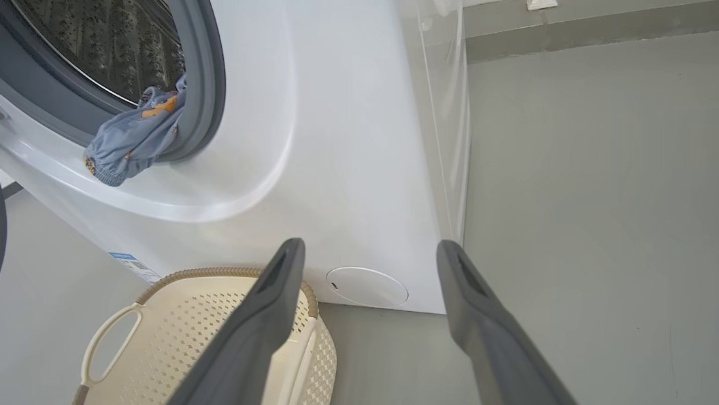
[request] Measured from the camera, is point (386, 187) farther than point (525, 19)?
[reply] no
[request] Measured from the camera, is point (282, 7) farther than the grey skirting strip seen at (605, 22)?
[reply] no
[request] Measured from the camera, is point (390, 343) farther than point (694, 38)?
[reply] no
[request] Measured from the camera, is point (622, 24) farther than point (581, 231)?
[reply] yes
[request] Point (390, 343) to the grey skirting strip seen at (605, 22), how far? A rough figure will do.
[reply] 79cm
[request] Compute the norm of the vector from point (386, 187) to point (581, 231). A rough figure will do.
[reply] 35cm
